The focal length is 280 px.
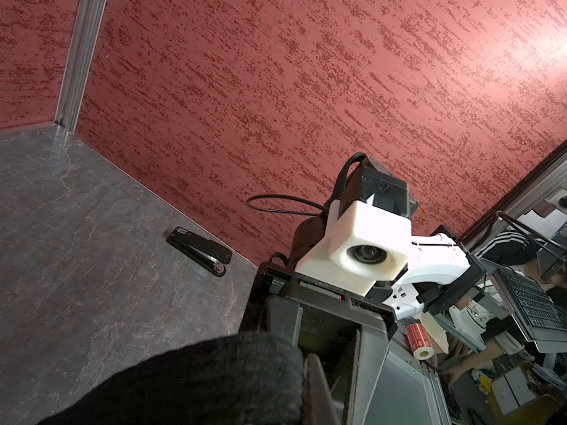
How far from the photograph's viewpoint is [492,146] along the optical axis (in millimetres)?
601

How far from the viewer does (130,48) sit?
0.69 m

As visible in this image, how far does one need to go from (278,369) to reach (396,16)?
0.66 m

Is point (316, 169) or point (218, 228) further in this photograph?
point (218, 228)

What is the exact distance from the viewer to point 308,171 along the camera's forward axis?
71.1 centimetres

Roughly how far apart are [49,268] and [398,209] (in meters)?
0.58

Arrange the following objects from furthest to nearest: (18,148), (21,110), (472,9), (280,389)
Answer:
(21,110) → (18,148) → (472,9) → (280,389)

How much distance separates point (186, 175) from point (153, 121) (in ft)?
0.48

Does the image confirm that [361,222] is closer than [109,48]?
Yes

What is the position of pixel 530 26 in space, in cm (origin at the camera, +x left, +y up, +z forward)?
(-46.6, 32.8, 50.7)

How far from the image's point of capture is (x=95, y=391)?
84 mm

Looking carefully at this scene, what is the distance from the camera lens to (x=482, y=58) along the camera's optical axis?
0.54 m

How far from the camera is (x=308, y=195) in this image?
2.418 feet

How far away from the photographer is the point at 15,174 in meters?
0.58

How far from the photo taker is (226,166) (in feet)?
2.47

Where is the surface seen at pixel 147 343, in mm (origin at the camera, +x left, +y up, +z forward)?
(232, -209, 499)

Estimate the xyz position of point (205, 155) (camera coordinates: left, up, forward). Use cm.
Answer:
(20.2, 14.0, 75.5)

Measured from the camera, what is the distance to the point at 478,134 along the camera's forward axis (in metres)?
0.60

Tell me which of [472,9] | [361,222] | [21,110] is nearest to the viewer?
[361,222]

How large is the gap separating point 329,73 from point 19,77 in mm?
661

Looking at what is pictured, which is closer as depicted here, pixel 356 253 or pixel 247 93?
pixel 356 253

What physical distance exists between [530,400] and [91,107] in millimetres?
3304

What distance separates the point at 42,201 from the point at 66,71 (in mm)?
339
